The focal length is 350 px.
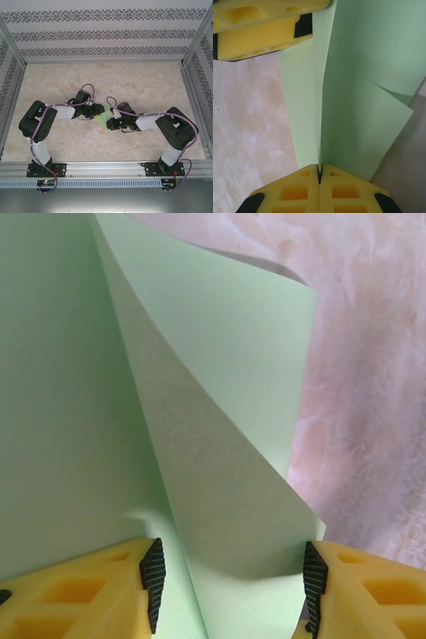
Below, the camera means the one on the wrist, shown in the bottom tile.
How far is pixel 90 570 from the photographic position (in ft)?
0.239

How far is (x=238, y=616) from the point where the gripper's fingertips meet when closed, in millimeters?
29

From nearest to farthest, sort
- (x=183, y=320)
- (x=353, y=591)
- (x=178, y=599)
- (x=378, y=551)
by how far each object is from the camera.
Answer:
1. (x=353, y=591)
2. (x=183, y=320)
3. (x=178, y=599)
4. (x=378, y=551)

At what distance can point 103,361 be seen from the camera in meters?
0.076

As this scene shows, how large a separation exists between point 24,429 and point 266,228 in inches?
3.34

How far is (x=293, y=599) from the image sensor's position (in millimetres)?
107

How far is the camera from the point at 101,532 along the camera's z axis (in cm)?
8.4

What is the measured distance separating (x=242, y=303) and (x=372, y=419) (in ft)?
0.408

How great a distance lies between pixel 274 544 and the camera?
9.5cm

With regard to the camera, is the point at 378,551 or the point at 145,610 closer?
the point at 145,610

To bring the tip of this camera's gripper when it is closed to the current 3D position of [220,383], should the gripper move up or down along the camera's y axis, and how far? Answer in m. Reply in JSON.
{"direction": "up", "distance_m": 0.047}

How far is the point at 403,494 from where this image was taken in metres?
0.271

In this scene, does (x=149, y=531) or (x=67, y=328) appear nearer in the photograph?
(x=67, y=328)

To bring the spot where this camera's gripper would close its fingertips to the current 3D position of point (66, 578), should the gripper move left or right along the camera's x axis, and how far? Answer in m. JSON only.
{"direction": "left", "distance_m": 0.035}

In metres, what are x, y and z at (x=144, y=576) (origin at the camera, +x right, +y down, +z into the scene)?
(-0.015, 0.034, 0.079)

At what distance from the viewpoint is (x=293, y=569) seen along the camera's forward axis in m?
0.098

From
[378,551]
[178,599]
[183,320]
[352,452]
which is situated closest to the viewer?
[183,320]

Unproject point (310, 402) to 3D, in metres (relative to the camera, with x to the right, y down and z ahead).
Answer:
(0.039, -0.009, 0.139)

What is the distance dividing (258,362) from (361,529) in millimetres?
159

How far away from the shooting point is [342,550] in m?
0.081

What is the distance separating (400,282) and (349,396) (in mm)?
70

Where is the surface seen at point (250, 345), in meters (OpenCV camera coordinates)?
(0.011, -0.024, 0.105)

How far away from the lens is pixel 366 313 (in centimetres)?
15.7

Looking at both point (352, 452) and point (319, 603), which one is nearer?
point (319, 603)

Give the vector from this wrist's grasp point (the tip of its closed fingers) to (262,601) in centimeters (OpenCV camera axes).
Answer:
(0.9, 1.8, 1.2)

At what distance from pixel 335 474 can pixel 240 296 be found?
10.9cm
